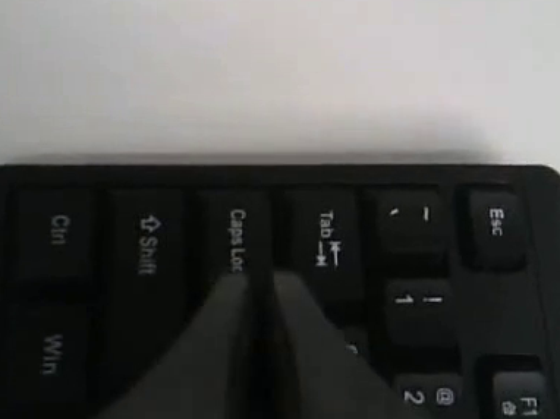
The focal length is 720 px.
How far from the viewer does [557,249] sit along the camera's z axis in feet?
0.540

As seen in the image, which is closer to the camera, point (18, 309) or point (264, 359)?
point (264, 359)

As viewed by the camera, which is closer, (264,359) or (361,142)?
(264,359)

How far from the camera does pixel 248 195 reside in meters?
0.156

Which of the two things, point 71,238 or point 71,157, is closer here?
point 71,238

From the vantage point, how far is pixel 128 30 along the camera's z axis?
0.591 feet

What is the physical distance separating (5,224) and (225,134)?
0.056 meters

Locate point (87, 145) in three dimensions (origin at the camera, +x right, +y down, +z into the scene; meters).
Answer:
(-0.046, -0.015, 0.171)

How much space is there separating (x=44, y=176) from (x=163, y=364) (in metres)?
0.083

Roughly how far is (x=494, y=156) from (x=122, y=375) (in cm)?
10.7

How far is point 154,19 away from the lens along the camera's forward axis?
7.17 inches

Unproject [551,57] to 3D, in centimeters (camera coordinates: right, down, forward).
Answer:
(7.4, -4.1, 19.8)

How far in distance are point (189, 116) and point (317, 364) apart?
0.103m

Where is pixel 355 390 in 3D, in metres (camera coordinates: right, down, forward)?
(0.008, 0.019, 0.080)

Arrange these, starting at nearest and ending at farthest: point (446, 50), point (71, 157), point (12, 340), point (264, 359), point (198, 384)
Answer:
point (198, 384)
point (264, 359)
point (12, 340)
point (71, 157)
point (446, 50)

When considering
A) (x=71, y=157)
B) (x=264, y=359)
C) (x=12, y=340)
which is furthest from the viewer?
(x=71, y=157)

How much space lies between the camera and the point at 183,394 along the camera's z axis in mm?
78

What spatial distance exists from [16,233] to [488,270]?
101 mm

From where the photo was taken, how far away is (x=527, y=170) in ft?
0.554

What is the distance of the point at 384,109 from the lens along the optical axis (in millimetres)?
186

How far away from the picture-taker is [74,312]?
0.146 metres

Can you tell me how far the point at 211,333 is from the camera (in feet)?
0.308

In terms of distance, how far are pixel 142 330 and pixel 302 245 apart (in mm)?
37
